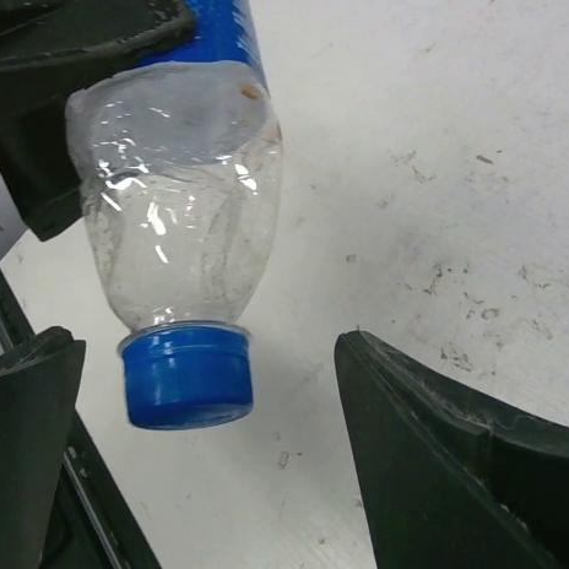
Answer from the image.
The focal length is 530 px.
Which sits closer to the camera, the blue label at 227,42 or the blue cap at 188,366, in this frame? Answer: the blue cap
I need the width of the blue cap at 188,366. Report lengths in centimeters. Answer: 2.9 cm
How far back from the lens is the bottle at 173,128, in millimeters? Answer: 140 mm
